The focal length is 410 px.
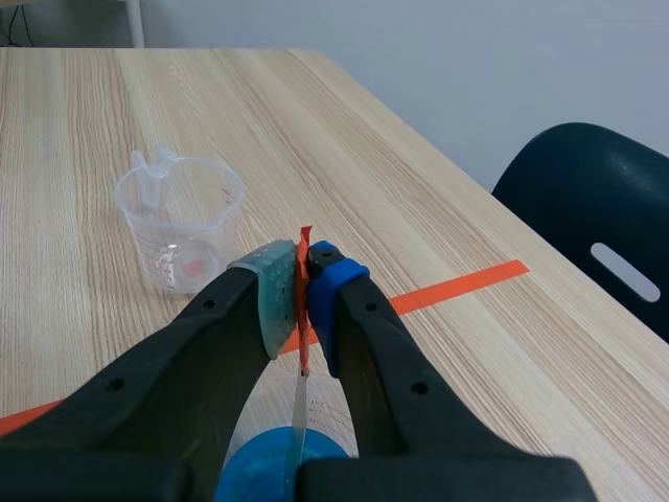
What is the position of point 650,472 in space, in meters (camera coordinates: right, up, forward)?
(0.223, -0.161, 0.290)

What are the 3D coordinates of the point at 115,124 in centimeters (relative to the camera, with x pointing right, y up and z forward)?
(-29.1, 16.0, 52.3)

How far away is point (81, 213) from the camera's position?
0.394m

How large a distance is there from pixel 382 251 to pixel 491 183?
2.425ft

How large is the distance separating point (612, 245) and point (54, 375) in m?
0.662

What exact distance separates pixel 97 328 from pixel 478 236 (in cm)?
38.2

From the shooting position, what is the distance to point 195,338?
3.00 inches

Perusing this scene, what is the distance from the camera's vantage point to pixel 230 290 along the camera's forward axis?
0.301 ft

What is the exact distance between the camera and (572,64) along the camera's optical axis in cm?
84.0

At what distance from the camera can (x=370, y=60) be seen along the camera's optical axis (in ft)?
3.337

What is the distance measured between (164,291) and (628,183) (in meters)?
0.595

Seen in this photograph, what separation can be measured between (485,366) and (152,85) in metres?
0.607

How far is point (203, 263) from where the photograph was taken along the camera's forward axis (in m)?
0.320

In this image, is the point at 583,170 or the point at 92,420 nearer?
the point at 92,420

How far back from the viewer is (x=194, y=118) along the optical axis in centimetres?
56.3

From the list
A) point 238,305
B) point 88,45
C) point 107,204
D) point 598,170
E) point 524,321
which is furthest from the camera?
point 88,45

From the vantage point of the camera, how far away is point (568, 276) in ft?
1.434

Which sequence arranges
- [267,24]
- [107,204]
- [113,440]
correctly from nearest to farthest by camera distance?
[113,440], [107,204], [267,24]

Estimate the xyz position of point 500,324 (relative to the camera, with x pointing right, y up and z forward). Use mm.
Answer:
(145, -69, 372)

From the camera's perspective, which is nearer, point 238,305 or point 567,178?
point 238,305

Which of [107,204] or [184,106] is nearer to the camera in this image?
[107,204]

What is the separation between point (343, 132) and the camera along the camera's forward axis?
60.3cm

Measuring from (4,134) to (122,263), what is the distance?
275 mm
